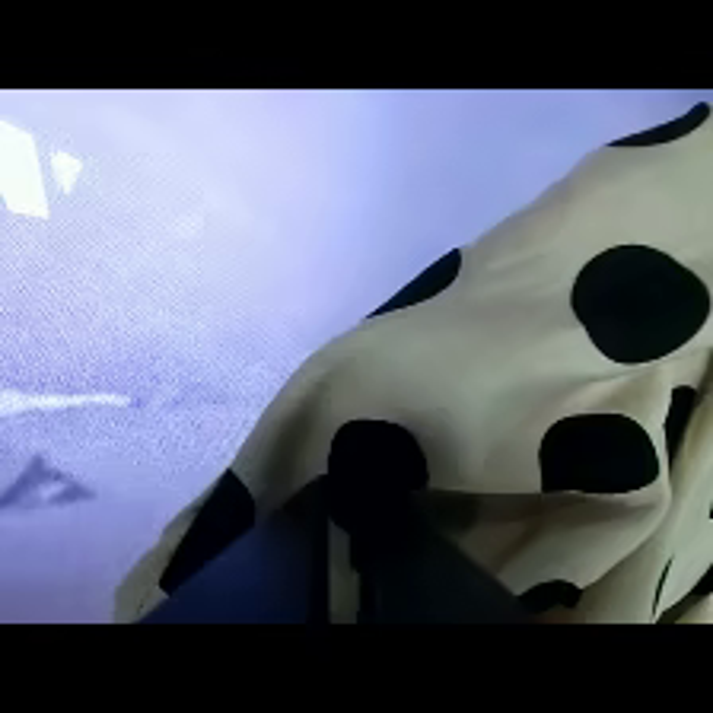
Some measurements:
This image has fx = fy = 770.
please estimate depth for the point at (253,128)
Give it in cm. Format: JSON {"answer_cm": 15.5}
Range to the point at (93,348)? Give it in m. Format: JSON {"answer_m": 0.161}
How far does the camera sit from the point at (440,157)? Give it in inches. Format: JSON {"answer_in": 6.7}
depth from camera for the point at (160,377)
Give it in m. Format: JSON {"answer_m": 0.169}
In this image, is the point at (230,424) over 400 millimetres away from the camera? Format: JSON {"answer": false}
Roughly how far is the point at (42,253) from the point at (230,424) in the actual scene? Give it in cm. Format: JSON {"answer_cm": 5.7}
